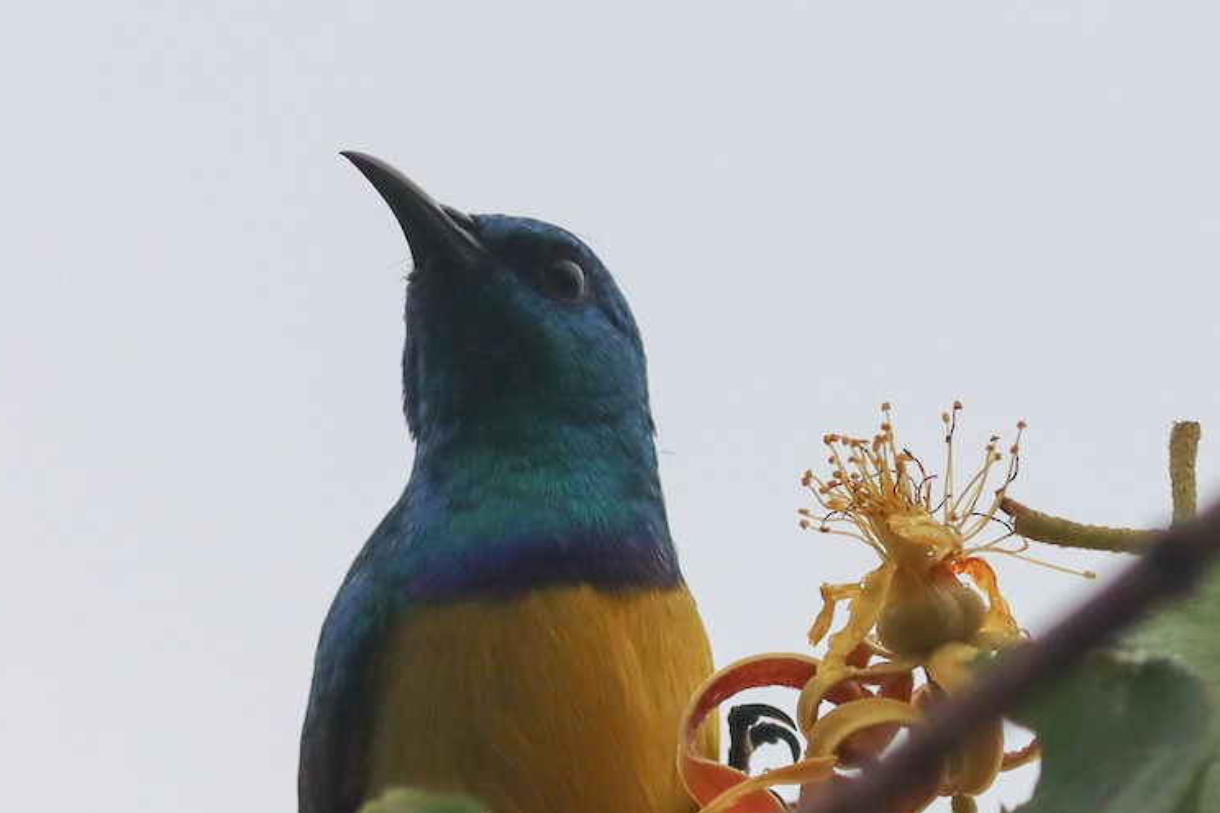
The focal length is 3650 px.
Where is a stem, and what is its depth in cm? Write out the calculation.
Location: (1078, 531)
Endpoints: (1004, 513), (1153, 545)
Size in pixels = sqrt((1153 - 1004)**2 + (545 - 513)**2) = 152 px
True size ~ 1.4 cm
Depth = focal length * true size / size in pixels = 3650 * 1.4 / 152 = 33.6 cm
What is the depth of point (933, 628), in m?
0.360
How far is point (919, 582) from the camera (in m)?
0.364
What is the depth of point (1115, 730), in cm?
28.7
